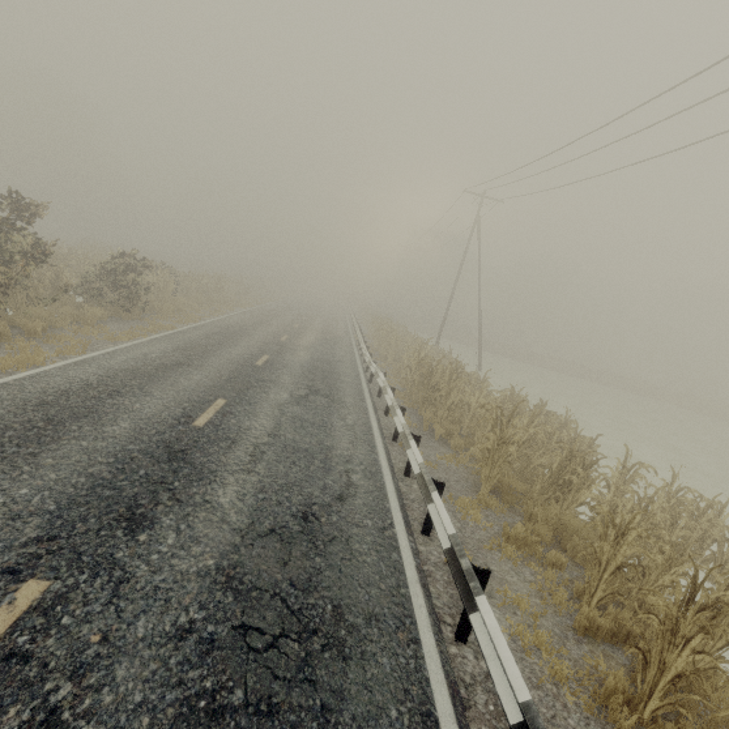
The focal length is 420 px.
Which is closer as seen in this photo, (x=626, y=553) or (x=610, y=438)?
(x=626, y=553)

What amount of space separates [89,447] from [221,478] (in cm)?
191

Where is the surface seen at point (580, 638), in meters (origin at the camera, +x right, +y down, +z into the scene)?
(2.69, 3.41, 5.04)

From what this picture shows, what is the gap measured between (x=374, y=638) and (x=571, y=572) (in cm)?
406

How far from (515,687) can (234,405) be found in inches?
297

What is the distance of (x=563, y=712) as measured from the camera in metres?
3.95

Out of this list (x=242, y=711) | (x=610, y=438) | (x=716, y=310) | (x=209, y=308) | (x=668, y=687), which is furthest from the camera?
(x=716, y=310)

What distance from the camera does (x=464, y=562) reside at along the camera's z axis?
430 centimetres

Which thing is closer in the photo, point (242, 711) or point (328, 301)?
point (242, 711)

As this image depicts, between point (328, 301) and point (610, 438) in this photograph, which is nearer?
point (610, 438)

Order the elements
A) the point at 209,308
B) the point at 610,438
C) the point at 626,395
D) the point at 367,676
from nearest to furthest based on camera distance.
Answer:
the point at 367,676 < the point at 610,438 < the point at 209,308 < the point at 626,395

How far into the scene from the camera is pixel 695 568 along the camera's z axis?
4094mm

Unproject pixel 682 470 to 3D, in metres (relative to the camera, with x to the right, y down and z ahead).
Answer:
(14.48, 4.87, 18.46)

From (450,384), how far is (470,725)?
9.61 metres

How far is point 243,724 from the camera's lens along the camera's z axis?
297 cm

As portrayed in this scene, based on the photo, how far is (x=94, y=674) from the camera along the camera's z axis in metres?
3.04

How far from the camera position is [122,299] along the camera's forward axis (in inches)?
692
